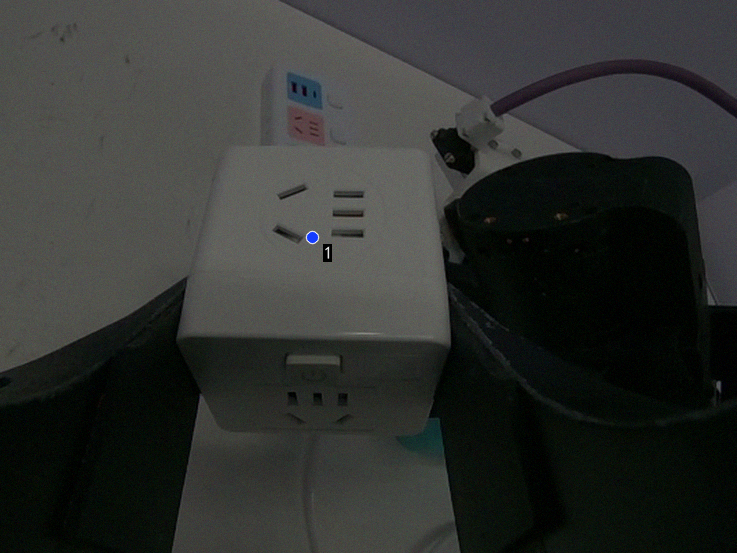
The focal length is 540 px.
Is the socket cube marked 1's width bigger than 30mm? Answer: Yes.
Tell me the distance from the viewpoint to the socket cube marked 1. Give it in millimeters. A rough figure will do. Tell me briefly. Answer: Roughly 125mm from the viewpoint.
